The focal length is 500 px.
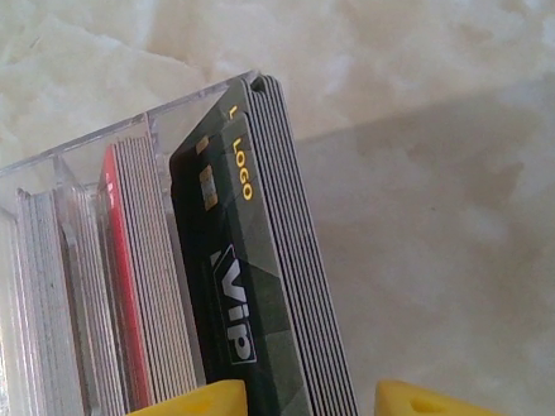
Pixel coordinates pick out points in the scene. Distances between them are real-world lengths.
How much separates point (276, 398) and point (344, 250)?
7.8 centimetres

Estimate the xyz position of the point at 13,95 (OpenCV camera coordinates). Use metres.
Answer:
(-0.112, -0.048, 0.217)

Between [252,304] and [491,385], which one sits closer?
[252,304]

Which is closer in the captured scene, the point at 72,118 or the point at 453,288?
the point at 453,288

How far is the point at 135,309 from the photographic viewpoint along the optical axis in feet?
0.392

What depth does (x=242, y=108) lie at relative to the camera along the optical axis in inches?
4.75

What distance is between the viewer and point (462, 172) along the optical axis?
6.96 inches

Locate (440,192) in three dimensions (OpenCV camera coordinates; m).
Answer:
(0.059, -0.005, 0.177)

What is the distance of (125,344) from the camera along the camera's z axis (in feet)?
0.416

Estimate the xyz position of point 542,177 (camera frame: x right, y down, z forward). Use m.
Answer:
(0.095, -0.011, 0.171)

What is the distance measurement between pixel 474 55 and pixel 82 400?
0.569ft

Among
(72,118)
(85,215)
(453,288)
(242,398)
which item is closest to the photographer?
(242,398)

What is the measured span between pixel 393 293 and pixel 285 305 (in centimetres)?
7.7

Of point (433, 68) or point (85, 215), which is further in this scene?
point (433, 68)

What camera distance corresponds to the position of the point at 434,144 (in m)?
0.181

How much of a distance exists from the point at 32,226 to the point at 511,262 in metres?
0.152

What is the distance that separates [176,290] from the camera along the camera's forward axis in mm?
118

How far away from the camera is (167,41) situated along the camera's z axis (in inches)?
8.23

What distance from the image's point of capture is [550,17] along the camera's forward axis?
182 mm

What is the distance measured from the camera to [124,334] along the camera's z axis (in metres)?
0.127

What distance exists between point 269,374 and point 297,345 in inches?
0.49

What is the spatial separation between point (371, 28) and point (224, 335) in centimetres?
13.2

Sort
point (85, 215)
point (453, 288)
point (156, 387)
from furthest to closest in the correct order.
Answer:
point (453, 288) > point (85, 215) > point (156, 387)
